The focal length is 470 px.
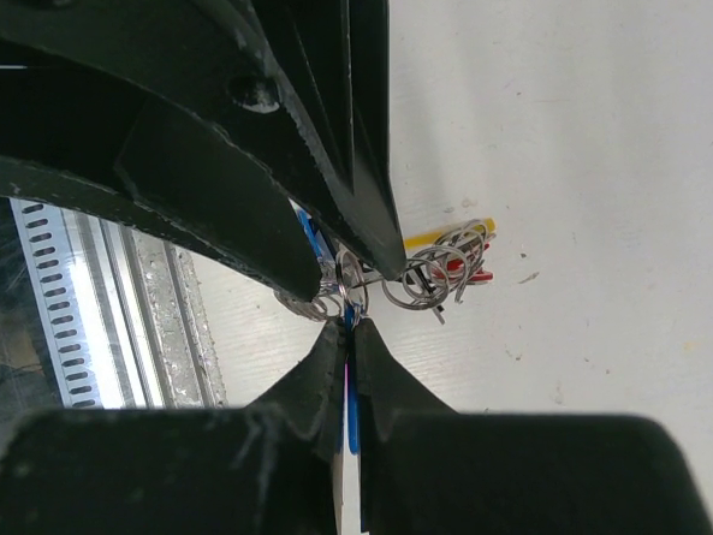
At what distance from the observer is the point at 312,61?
104 mm

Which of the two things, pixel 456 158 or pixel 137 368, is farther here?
pixel 137 368

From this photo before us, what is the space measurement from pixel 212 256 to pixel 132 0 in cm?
7.8

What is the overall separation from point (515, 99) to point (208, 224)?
0.272m

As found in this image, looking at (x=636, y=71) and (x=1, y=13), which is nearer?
(x=1, y=13)

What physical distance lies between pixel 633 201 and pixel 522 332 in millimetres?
117

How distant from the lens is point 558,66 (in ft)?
1.044

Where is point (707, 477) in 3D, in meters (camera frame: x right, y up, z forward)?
(0.247, -0.148, 0.325)

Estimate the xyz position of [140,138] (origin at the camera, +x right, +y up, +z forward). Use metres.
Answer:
(-0.049, 0.029, 0.105)

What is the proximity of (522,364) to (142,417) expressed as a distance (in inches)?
12.97

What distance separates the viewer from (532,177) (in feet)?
1.059

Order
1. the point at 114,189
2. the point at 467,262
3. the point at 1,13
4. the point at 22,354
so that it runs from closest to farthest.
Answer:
the point at 1,13, the point at 114,189, the point at 467,262, the point at 22,354

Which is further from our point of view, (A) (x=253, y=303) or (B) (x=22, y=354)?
(B) (x=22, y=354)

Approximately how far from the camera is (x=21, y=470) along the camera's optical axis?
0.031 metres

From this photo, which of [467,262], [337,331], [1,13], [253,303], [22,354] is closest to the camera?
[1,13]

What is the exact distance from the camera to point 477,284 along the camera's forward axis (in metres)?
0.328

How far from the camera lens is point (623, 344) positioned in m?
0.324

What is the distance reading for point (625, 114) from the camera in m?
0.317

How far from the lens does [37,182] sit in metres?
0.092

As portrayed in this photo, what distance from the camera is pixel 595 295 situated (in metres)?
0.324

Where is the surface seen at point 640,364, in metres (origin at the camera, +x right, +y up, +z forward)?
(0.199, -0.068, 0.324)

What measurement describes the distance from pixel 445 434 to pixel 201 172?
10.5 cm

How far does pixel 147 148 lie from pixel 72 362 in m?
0.317
